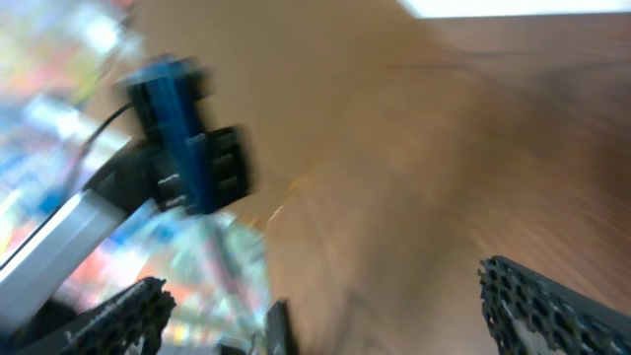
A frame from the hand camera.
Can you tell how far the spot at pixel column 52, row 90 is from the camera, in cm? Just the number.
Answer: 78.7
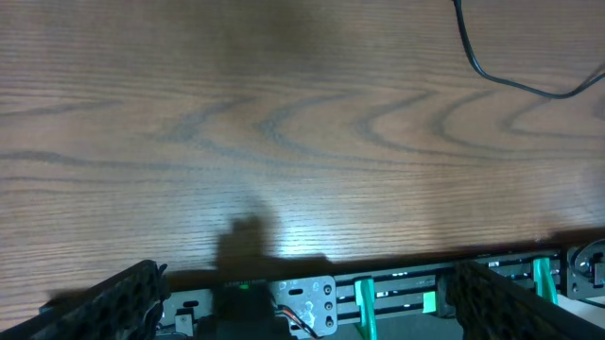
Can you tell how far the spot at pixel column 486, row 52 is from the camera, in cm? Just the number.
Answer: 37.8
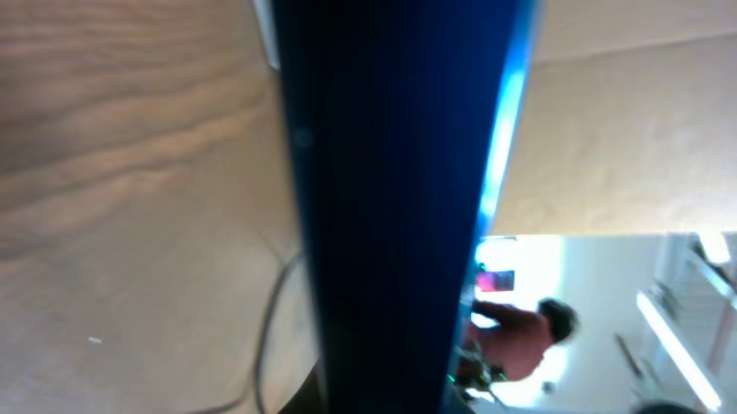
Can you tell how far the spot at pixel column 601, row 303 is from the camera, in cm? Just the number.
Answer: 319.0
